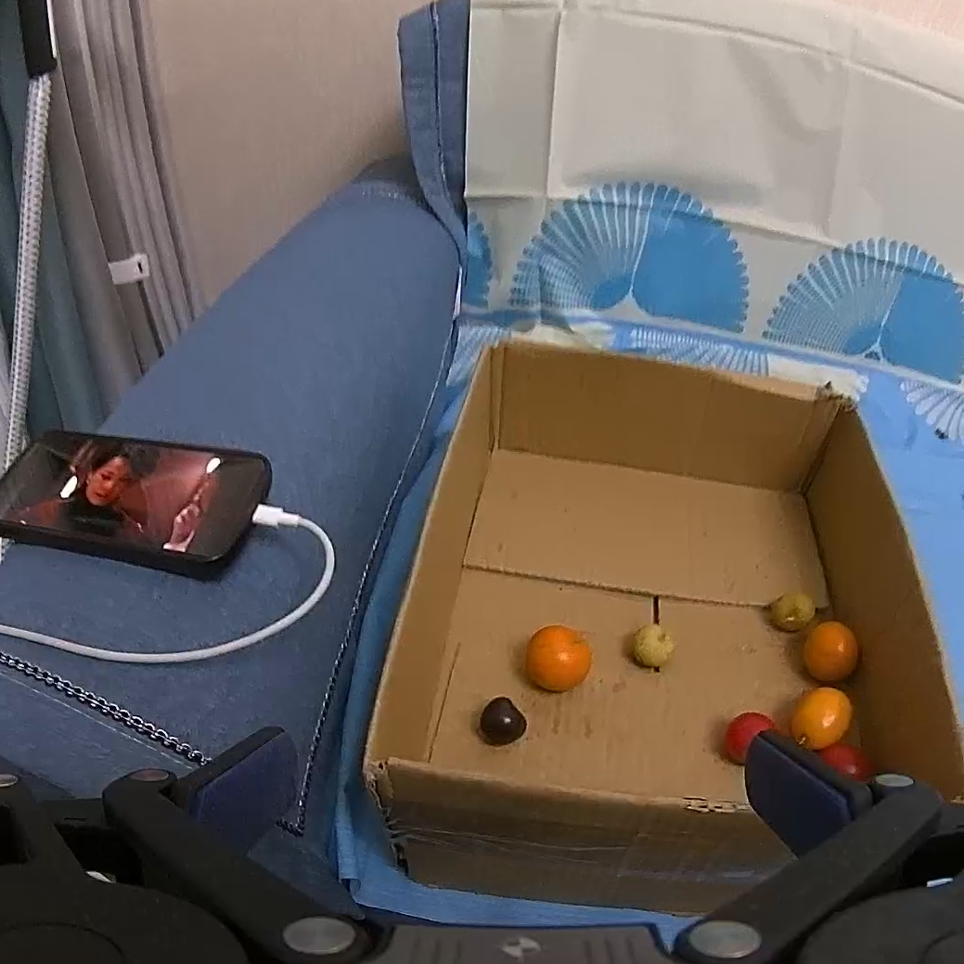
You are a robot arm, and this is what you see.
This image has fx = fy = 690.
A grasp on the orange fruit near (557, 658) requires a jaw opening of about 4 cm.
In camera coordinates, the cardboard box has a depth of 52 cm.
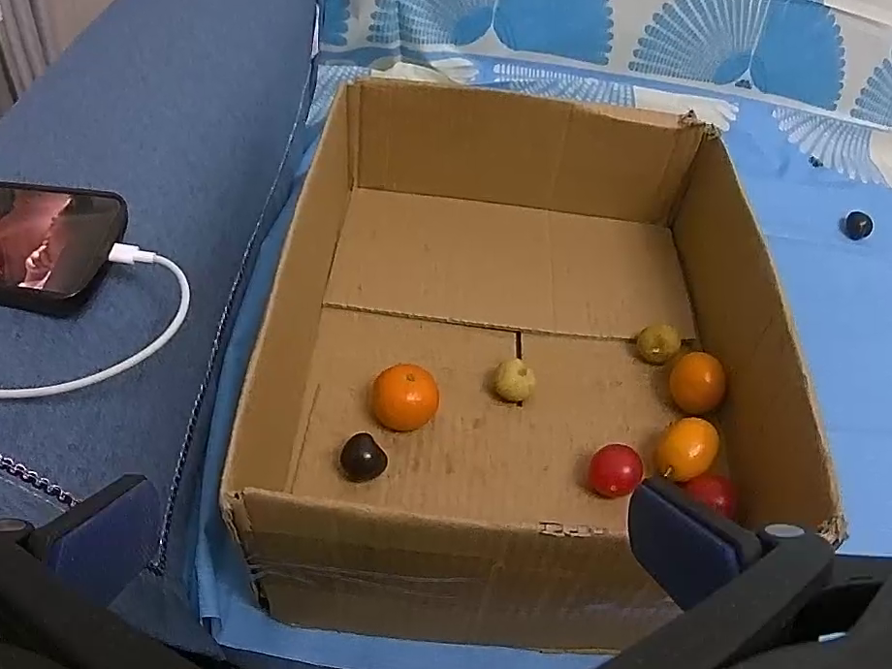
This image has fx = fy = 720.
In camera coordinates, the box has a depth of 54 cm.
